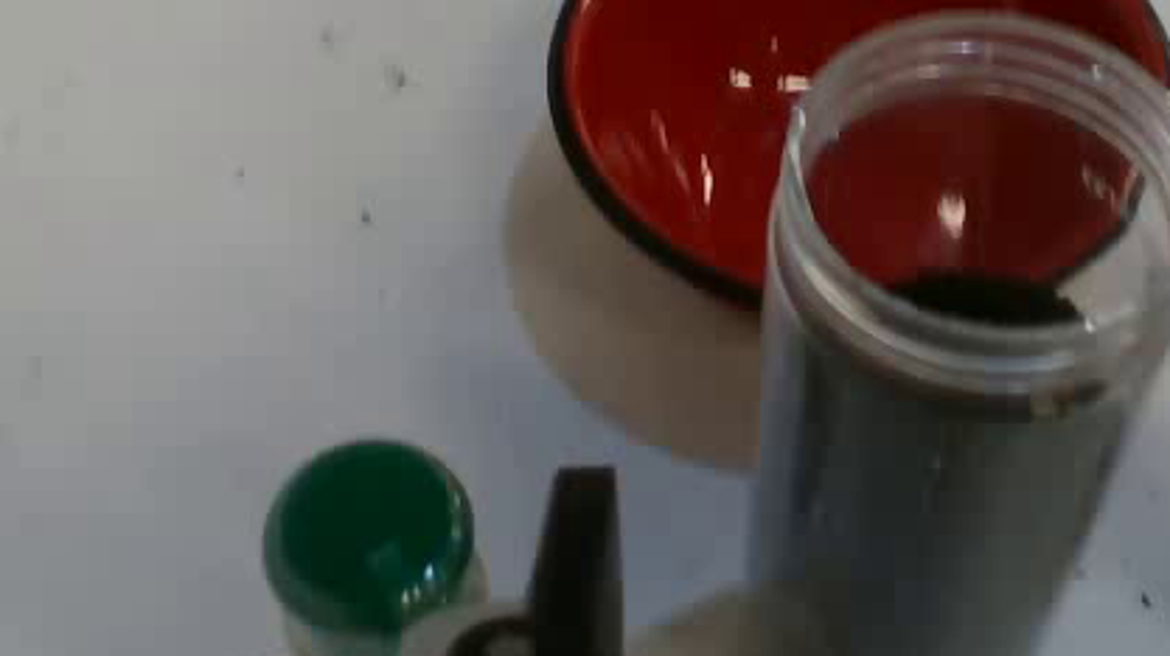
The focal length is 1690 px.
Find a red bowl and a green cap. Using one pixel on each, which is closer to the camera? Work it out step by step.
Red bowl: pixel (700, 23), depth ≈ 47.6 cm
Green cap: pixel (368, 528), depth ≈ 30.2 cm
Compare the depths: 30.2 < 47.6
Answer: green cap
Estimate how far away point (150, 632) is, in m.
0.40
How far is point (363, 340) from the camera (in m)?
0.45
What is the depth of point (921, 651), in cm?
30.5
